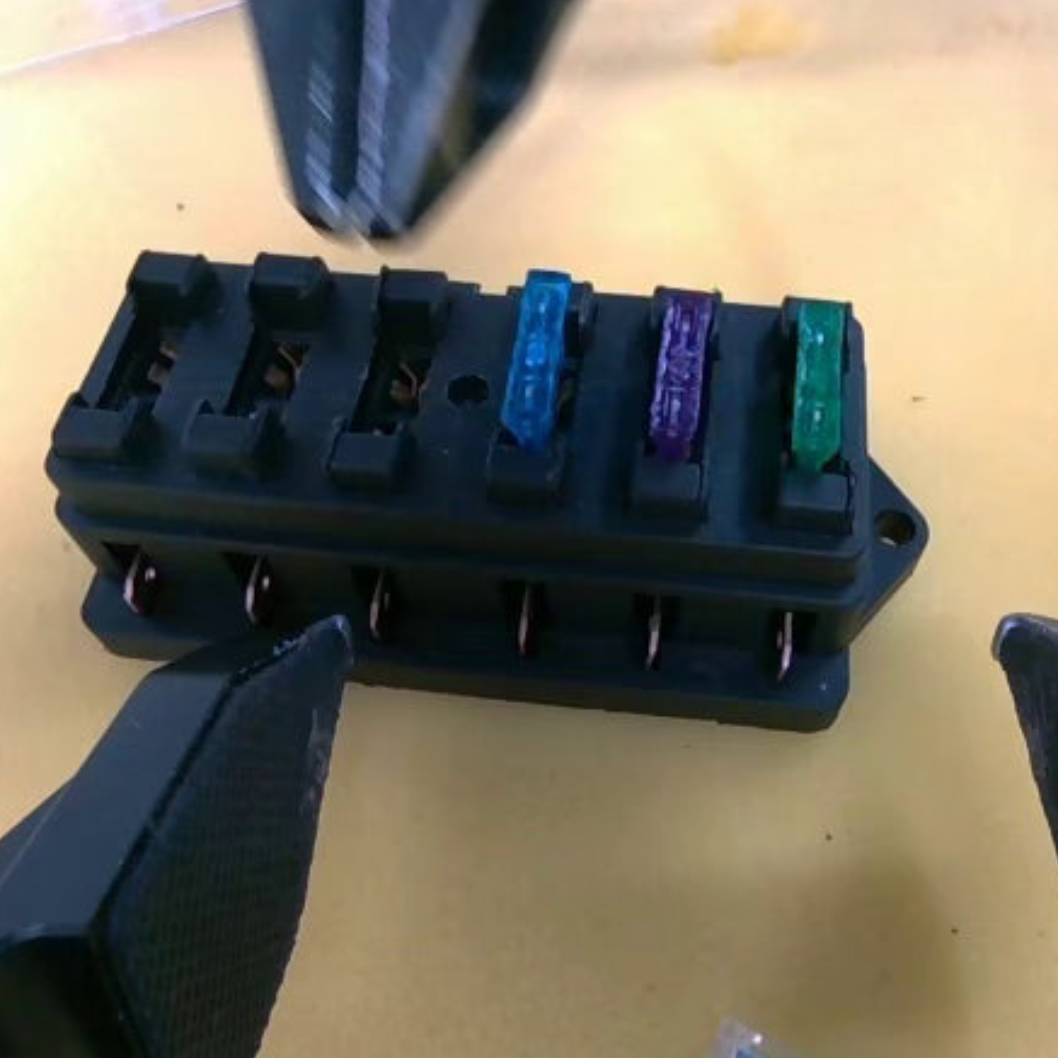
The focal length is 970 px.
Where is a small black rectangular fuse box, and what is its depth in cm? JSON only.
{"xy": [570, 495], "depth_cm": 10.6}
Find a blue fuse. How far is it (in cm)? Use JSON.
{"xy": [531, 393], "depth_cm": 10.7}
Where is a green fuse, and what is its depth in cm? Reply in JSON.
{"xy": [817, 374], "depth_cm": 10.7}
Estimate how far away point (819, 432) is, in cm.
10.3
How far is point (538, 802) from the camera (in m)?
0.116
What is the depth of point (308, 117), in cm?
7.5
